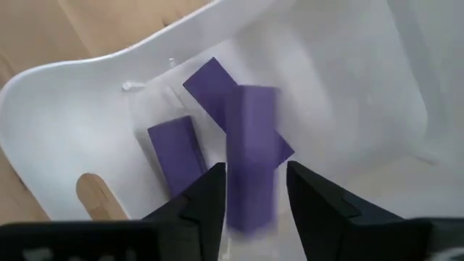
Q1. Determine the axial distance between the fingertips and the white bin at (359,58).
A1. 5.7 cm in the pointing direction.

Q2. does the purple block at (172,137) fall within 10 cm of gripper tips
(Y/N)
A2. Y.

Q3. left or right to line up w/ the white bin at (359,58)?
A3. Right.

